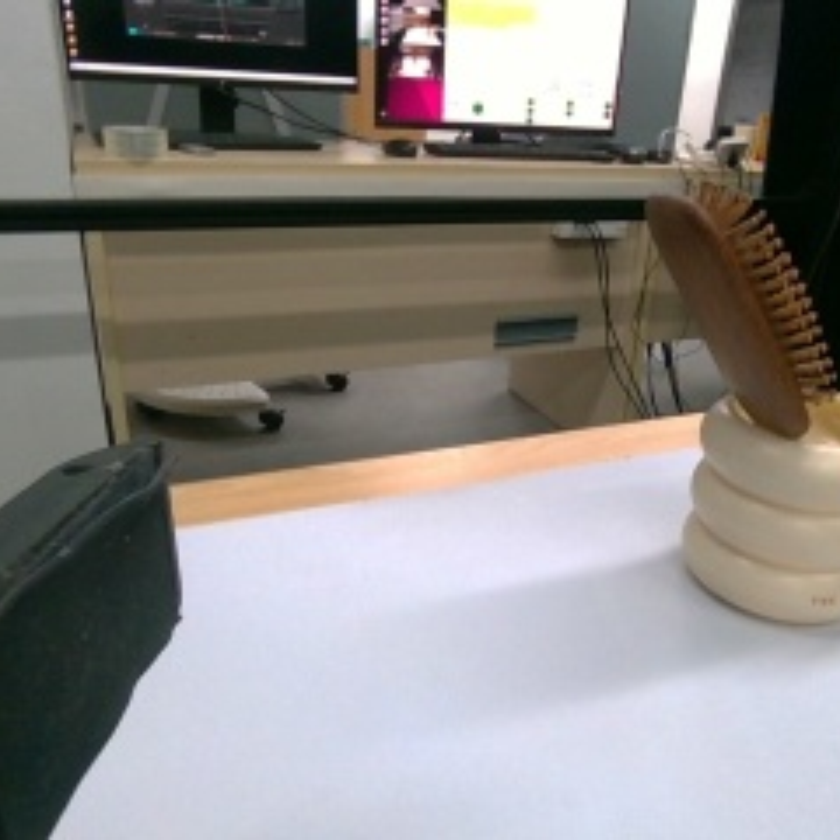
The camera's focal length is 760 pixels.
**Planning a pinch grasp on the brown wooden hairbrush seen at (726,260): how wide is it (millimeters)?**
Approximately 47 millimeters

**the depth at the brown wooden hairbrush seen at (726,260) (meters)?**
Approximately 0.310 meters

